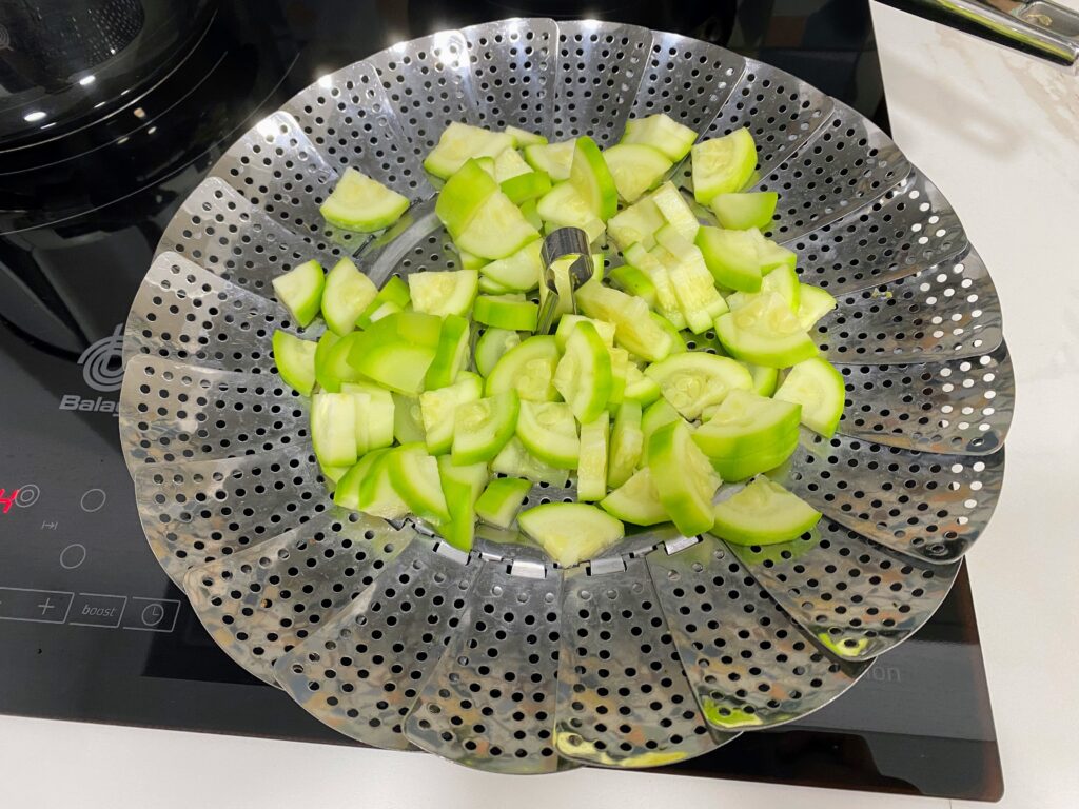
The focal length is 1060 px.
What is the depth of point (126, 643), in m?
0.289
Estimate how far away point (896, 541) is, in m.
0.294
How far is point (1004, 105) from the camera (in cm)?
41.1
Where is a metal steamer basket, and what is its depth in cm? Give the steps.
Position in the image: (508, 602)
Opposite edges: (120, 428), (1006, 420)
Size in the image = √((1006 - 120)² + (428 - 420)²) = 886 px
True size ≈ 26.0 cm
Depth = focal length · true size / size in the image = 1060 · 26.0 / 886 = 31.1 cm
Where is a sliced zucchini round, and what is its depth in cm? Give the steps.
Position in the image: (682, 478)
Opposite edges: (666, 423), (700, 533)
Size in the image = √((700 - 666)² + (533 - 423)²) = 115 px
True size ≈ 3.2 cm
Depth = focal length · true size / size in the image = 1060 · 3.2 / 115 = 29.5 cm
